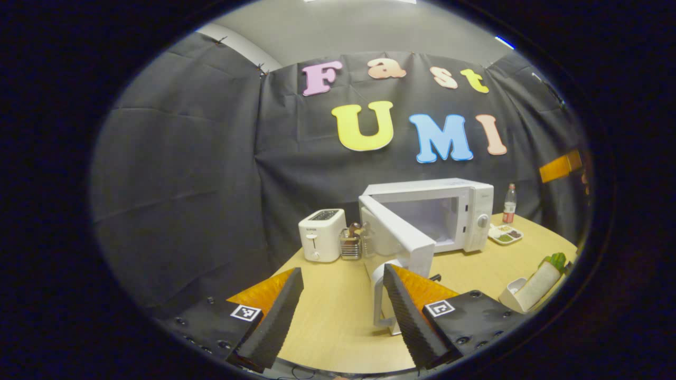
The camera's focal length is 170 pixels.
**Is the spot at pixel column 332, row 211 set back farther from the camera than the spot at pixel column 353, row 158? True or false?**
False

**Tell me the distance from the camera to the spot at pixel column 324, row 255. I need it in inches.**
23.2 inches

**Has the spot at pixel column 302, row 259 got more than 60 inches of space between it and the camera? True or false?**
False

